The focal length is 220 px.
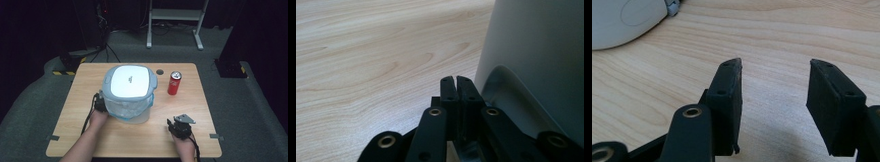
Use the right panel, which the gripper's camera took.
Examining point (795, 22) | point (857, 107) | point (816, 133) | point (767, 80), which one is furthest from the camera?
point (795, 22)

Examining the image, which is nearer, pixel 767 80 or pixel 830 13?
pixel 767 80

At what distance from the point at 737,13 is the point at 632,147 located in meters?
0.120

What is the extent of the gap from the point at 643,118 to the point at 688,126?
8.4 cm

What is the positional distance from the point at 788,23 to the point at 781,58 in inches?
1.36

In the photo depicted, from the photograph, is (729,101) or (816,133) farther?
(816,133)

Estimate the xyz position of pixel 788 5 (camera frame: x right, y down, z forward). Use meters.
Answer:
(0.044, -0.064, 0.180)

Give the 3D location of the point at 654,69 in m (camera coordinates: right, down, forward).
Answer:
(-0.056, -0.008, 0.158)

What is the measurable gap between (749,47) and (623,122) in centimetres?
9.4

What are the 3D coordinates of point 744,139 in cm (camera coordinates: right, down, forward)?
(0.5, 3.3, 12.6)

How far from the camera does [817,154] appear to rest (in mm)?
117

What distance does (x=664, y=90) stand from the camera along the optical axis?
0.148m

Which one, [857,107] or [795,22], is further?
[795,22]

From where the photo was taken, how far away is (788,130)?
0.413 feet

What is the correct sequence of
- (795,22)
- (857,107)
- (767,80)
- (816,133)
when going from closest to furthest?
(857,107) → (816,133) → (767,80) → (795,22)

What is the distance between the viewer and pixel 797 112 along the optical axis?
0.131 meters

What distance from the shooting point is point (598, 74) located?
6.29 inches

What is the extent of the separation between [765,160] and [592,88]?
0.121 metres

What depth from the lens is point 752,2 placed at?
0.609 feet

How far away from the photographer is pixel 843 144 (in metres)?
0.076

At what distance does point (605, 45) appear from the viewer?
0.533ft

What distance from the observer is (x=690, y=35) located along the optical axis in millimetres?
171

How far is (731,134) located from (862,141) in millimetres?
44
